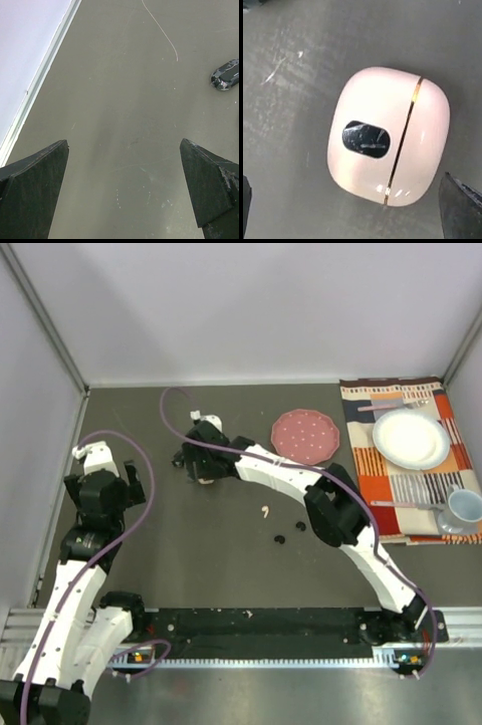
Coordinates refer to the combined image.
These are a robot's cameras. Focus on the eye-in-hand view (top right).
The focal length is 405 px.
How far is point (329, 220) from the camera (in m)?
0.191
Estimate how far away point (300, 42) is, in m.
0.178
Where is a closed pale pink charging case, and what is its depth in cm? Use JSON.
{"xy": [387, 137], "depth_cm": 15.1}
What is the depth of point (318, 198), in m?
0.191
